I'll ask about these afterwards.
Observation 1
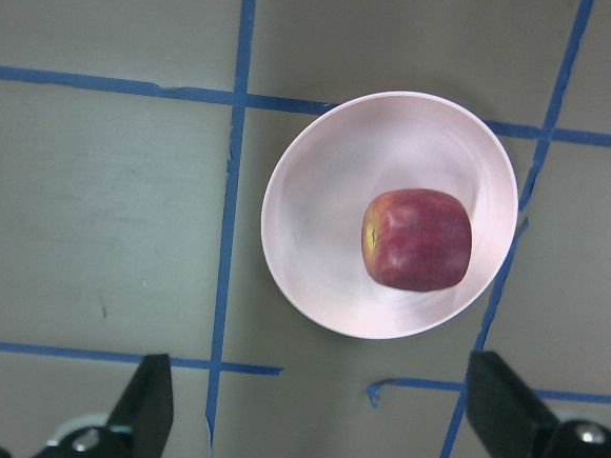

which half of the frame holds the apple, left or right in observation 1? Right.
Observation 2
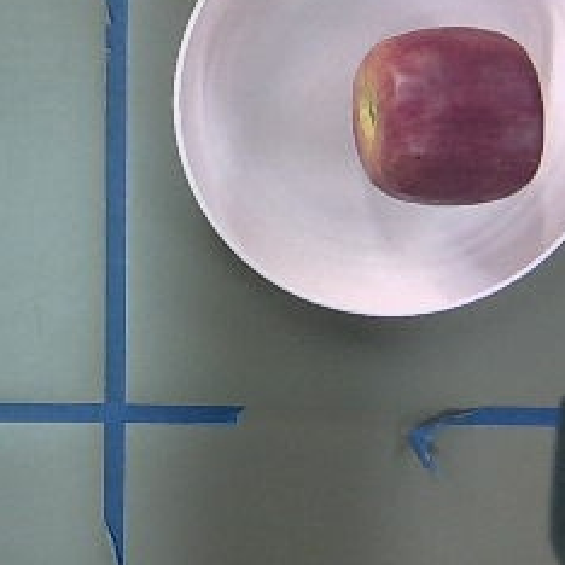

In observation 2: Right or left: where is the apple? Right.
